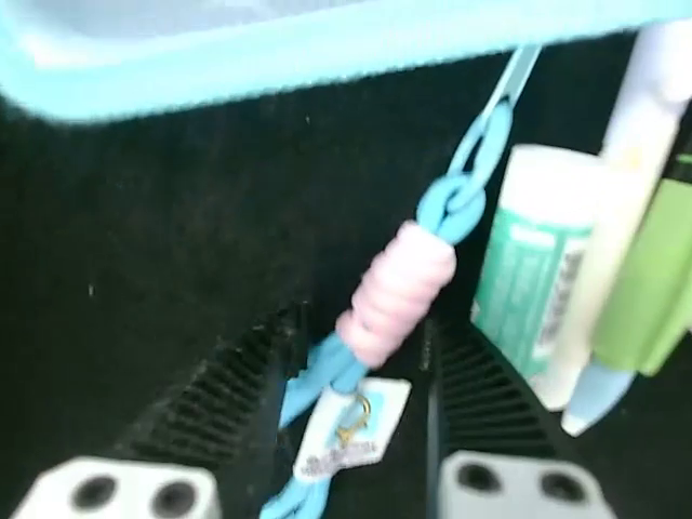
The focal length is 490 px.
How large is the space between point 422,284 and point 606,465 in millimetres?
85

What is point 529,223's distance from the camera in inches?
3.99

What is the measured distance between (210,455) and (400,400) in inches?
2.54

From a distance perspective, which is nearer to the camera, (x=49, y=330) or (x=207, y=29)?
(x=207, y=29)

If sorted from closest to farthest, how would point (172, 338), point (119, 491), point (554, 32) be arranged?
point (119, 491)
point (554, 32)
point (172, 338)

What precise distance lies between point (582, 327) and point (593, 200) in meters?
0.032

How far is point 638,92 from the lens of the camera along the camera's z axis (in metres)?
0.097

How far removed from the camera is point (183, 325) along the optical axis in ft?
0.427

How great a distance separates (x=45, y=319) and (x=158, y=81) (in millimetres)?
72

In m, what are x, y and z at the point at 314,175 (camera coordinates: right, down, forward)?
(-0.006, -0.018, 0.114)

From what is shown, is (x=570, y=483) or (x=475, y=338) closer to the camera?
(x=570, y=483)

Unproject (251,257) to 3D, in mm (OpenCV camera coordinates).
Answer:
(-22, 1, 122)

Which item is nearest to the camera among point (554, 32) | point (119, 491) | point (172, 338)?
point (119, 491)

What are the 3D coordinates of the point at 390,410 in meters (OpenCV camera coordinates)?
(0.014, 0.043, 0.136)

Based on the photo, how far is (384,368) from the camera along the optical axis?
0.133 meters

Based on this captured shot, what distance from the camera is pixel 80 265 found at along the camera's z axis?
12.5 centimetres

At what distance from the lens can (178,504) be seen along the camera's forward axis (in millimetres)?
73

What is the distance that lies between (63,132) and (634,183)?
125 millimetres

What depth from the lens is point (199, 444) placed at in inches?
3.36

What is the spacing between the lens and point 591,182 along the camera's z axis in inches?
3.84

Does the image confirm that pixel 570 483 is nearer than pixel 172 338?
Yes

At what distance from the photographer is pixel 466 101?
106 mm

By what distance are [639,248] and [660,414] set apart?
58mm
